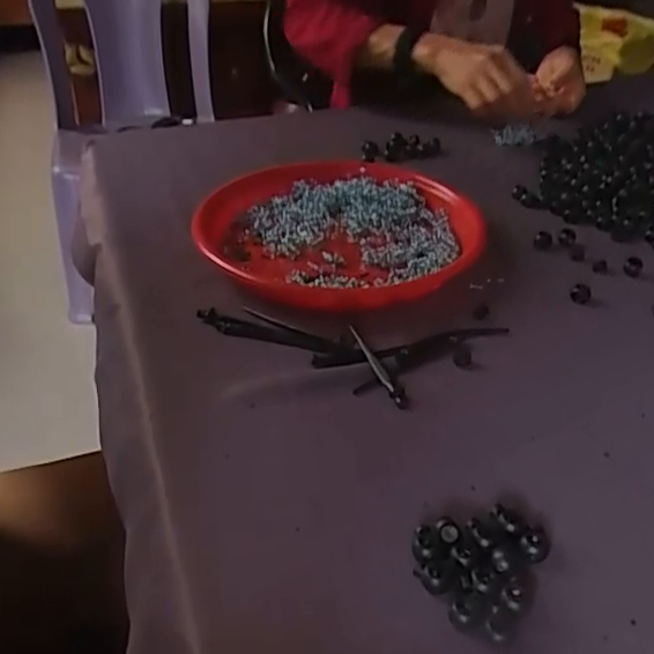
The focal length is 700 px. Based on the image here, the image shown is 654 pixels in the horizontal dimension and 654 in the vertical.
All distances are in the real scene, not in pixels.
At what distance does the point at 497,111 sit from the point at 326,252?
0.37 m

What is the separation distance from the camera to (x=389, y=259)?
0.62m

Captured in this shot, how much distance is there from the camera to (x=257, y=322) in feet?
1.76

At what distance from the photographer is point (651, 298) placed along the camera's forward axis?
58.5 centimetres

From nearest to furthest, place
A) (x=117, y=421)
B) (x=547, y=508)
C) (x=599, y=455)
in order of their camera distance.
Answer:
(x=547, y=508), (x=599, y=455), (x=117, y=421)

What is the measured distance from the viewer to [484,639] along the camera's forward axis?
0.32 metres

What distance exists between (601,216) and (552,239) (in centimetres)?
8.3

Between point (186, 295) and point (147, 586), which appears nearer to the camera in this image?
point (147, 586)

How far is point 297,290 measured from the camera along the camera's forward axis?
0.55 m

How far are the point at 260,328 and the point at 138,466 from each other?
147 millimetres

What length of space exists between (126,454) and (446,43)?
713 mm

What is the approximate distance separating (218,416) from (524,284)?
0.29 m

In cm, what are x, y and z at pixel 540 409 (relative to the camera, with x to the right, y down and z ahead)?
(14.3, 5.5, 46.9)

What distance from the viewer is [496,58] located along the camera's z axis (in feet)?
2.74

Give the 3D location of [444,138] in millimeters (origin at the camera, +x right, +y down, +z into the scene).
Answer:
(147, -237, 878)

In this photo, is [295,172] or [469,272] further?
[295,172]

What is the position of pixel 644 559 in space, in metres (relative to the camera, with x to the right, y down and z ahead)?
(0.169, 0.124, 0.373)

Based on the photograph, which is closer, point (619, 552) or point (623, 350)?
point (619, 552)

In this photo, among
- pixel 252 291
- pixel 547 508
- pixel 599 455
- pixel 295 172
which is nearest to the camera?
pixel 547 508

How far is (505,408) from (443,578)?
0.498 ft

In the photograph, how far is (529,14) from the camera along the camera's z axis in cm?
113.1

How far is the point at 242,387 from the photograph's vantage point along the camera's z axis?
47.7cm

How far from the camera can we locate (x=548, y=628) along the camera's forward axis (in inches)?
13.07
